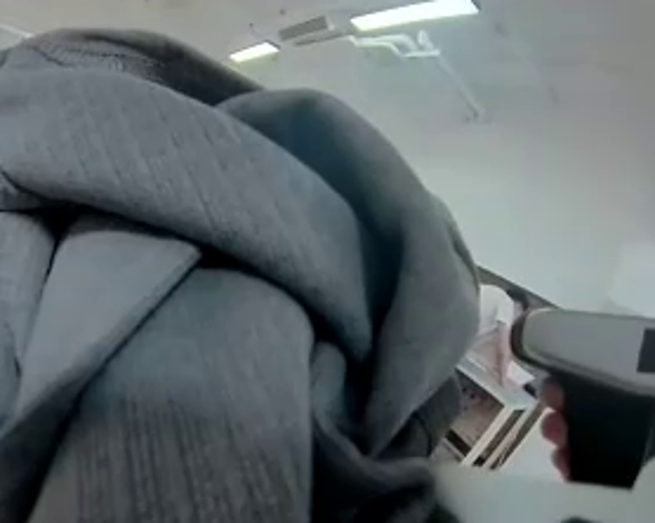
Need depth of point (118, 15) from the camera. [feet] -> Roughly 12.8 feet.
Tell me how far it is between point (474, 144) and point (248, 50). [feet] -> Roughly 9.5 feet.
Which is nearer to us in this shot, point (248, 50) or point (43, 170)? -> Point (43, 170).
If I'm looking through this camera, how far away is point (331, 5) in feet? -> Roughly 12.0 feet.
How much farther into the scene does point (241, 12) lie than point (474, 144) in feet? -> Roughly 2.2 feet.
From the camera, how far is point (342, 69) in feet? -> Roughly 16.0 feet.
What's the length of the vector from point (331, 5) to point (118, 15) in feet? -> Roughly 9.9 feet.
